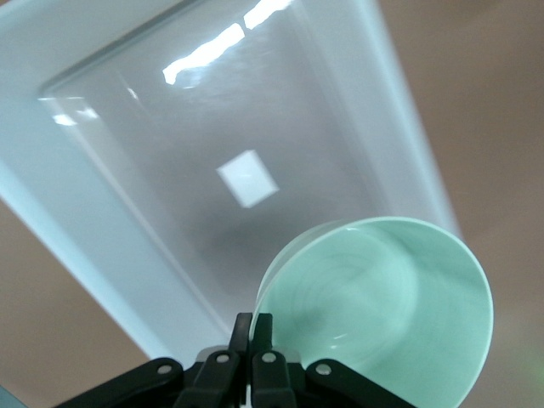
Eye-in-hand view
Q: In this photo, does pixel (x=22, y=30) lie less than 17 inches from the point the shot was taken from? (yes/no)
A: yes
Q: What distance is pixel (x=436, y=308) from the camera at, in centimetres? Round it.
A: ~20 centimetres
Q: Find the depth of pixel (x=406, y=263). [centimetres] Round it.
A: ~20 centimetres
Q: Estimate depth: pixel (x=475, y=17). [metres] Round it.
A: ~0.29 metres
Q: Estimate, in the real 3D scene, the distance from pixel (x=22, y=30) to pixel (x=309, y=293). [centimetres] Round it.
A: ~29 centimetres
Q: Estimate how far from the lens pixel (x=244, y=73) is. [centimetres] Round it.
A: ~29 centimetres
